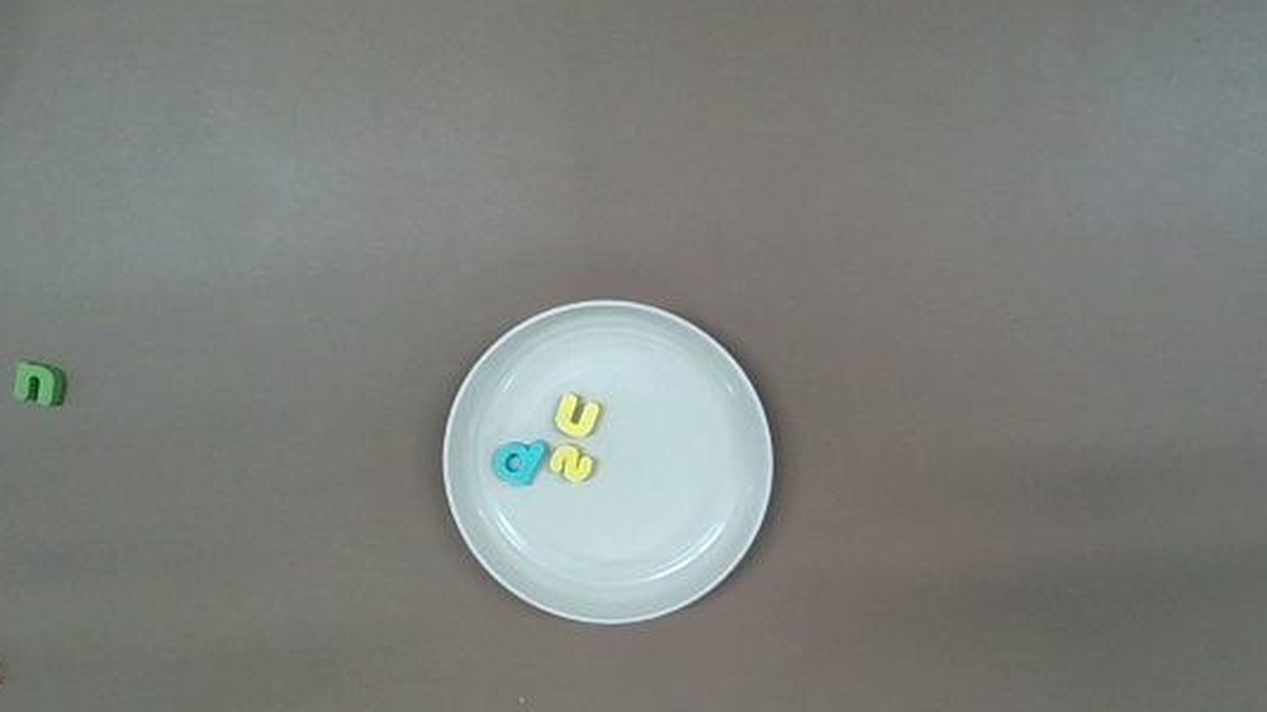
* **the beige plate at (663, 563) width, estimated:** 7.9 inches
